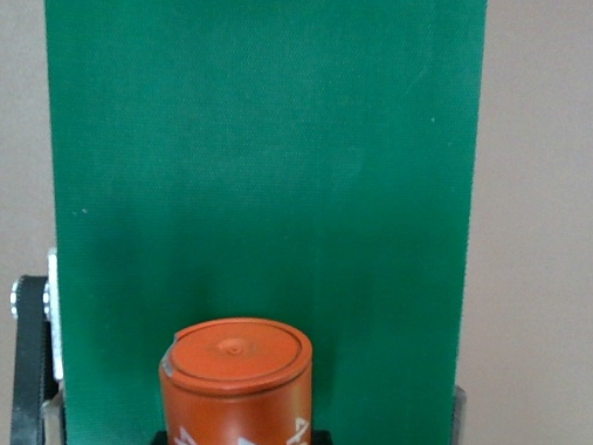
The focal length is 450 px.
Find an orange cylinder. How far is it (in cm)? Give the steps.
Position in the image: (235, 375)
Opposite edges: (169, 439), (310, 439)
Size in pixels = 310 - 169 = 141 px
True size ≈ 4.1 cm
Depth = focal length × true size / size in pixels = 450 × 4.1 / 141 = 13.1 cm
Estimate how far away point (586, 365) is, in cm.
26.9
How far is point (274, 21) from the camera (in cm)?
14.9
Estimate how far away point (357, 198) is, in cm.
16.3
